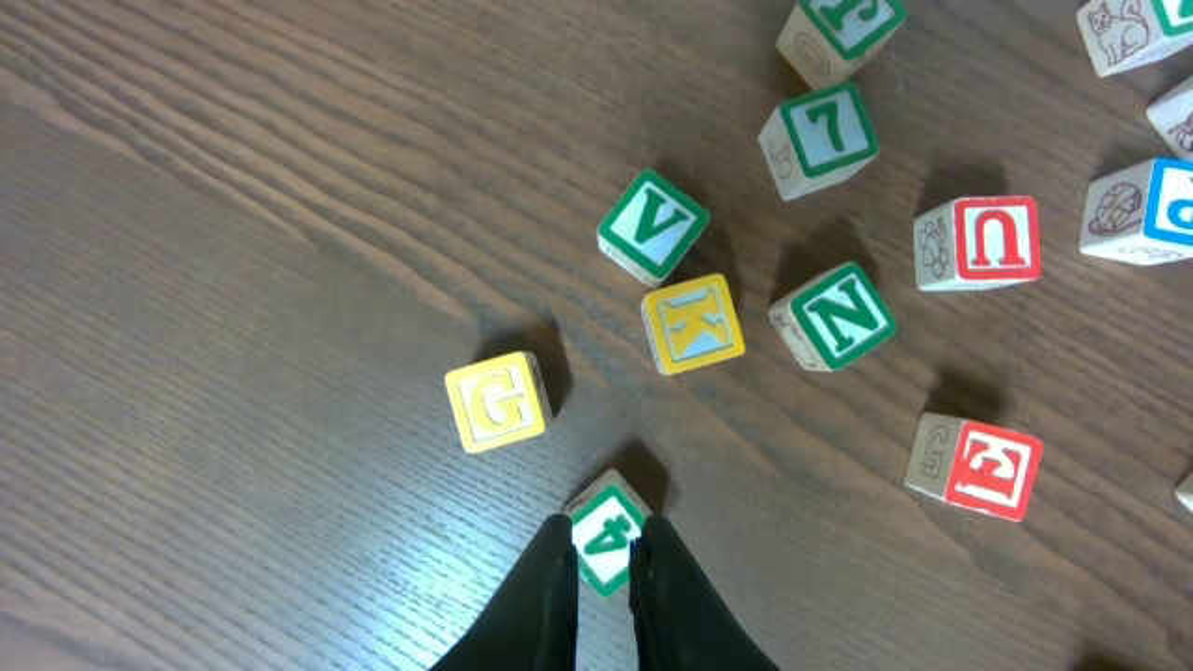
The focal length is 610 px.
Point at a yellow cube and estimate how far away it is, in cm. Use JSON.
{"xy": [694, 328], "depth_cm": 21.4}
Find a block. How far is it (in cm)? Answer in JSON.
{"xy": [817, 138], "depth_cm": 21.6}
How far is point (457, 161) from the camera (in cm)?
24.9
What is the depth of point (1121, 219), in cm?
22.2
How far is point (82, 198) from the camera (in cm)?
25.2
